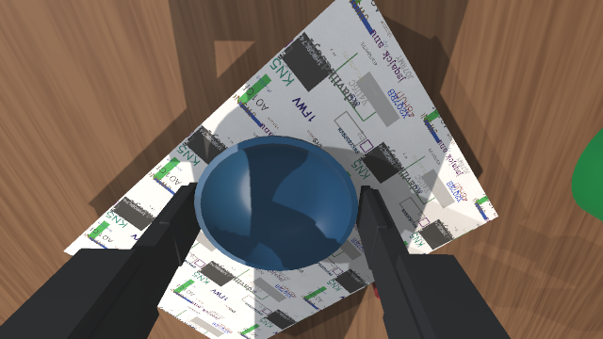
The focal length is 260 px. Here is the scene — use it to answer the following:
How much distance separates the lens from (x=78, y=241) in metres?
0.17

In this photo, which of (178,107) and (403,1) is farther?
(178,107)

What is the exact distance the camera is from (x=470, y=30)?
0.476 feet

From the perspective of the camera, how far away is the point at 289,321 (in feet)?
0.68

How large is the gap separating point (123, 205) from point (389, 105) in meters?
0.16

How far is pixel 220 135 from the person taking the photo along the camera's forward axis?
0.14m

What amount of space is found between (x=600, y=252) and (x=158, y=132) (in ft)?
1.20

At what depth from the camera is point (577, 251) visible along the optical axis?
0.732 ft

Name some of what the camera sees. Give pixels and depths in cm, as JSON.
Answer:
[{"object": "bowl", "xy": [276, 203], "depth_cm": 15.2}, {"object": "book", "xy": [337, 111], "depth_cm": 13.2}]

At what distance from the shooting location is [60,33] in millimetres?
142

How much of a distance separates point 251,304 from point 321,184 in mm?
119

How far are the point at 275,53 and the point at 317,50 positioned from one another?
38mm

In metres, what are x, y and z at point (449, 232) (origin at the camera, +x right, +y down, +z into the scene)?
(0.096, 0.040, 0.169)

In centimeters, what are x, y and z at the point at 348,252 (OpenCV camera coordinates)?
(3.1, 5.6, 17.6)

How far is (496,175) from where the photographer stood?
188mm

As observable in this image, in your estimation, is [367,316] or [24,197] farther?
[367,316]

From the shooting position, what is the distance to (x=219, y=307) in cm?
19.9

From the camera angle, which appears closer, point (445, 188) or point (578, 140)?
point (445, 188)
